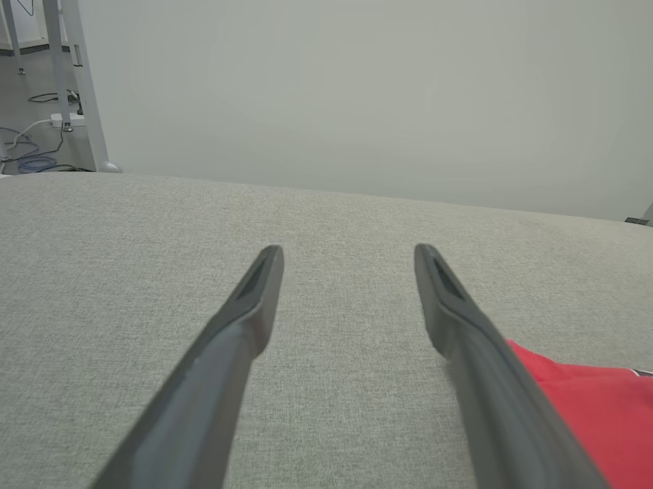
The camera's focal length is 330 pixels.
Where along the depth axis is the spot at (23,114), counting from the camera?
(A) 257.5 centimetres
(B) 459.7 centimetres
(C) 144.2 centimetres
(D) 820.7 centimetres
(C)

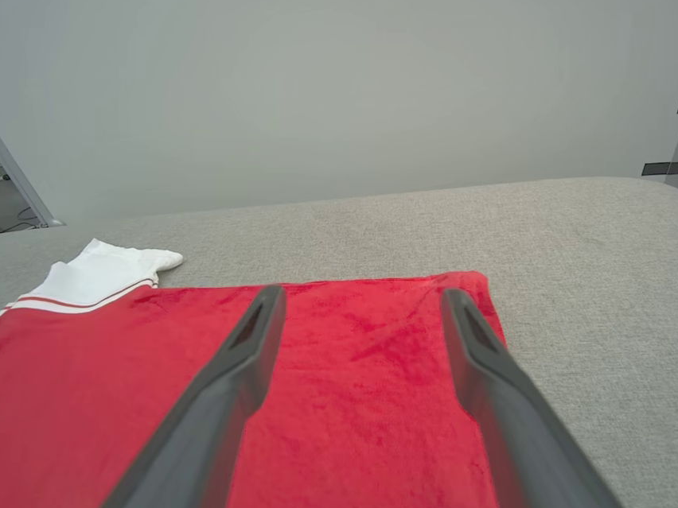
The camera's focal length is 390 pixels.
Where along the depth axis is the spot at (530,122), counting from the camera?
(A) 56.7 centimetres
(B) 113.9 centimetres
(A)

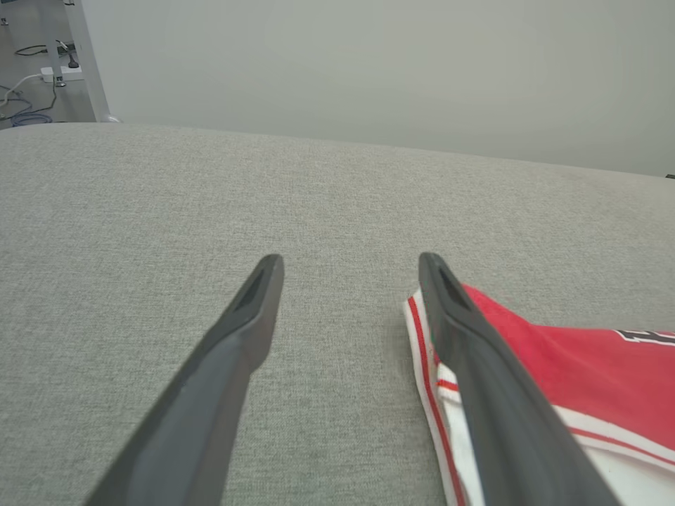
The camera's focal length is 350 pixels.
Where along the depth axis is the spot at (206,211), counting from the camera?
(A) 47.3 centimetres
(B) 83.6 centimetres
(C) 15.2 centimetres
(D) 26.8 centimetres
(D)

